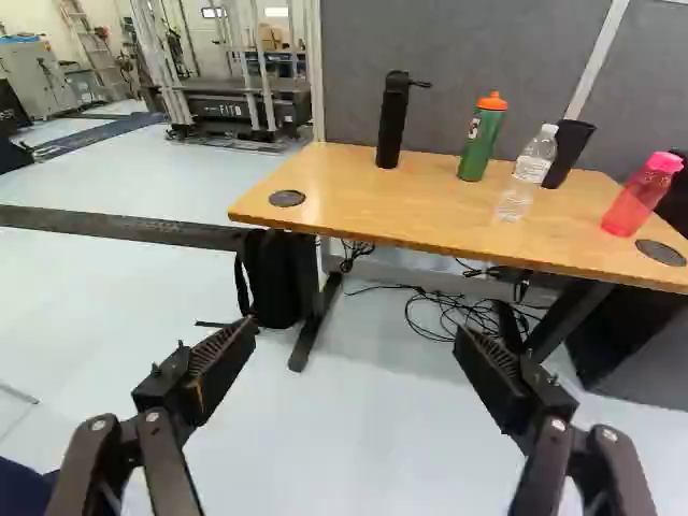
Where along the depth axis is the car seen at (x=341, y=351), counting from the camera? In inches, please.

I can't spot any car.

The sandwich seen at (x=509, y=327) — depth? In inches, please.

I can't find the sandwich in this picture.

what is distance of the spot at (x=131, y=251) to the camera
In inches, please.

The camera is 63.4 inches from the spot at (x=131, y=251).

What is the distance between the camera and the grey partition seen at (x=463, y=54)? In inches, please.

It's roughly 31.1 inches from the lens.

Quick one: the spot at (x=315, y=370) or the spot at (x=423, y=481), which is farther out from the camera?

the spot at (x=315, y=370)

